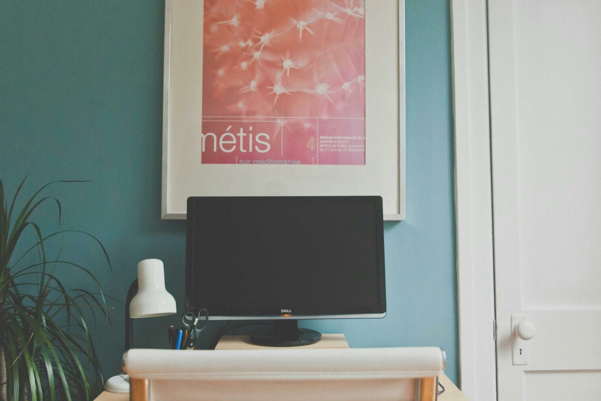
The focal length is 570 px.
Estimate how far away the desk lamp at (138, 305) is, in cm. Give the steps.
Endpoints: (160, 260), (128, 393)
True span ≈ 38.8 cm
Apparent span = sqrt((160 - 128)^2 + (393 - 260)^2) = 137 px
Depth = focal length * true span / apparent span = 570 * 38.8 / 137 = 161.4 cm
